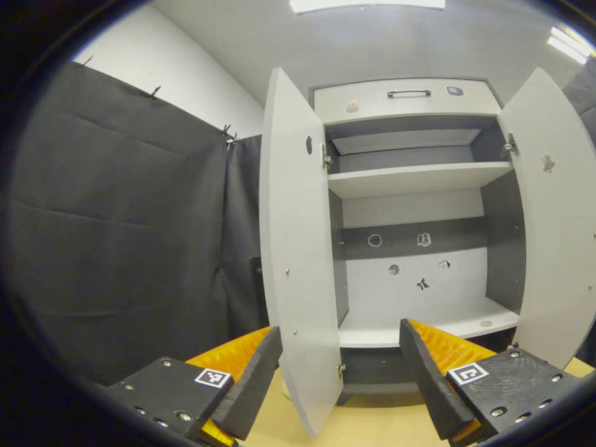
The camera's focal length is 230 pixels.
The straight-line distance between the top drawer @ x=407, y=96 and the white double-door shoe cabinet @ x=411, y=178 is 26 cm.
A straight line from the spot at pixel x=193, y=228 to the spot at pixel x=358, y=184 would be 79 cm long.
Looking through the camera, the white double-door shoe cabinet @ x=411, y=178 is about 50 cm away.
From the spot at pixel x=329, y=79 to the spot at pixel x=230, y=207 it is 189 cm.
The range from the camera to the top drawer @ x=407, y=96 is 44 cm.
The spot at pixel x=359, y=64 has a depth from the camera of 160 cm.
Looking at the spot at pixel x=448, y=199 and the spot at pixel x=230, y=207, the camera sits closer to the spot at pixel x=448, y=199.
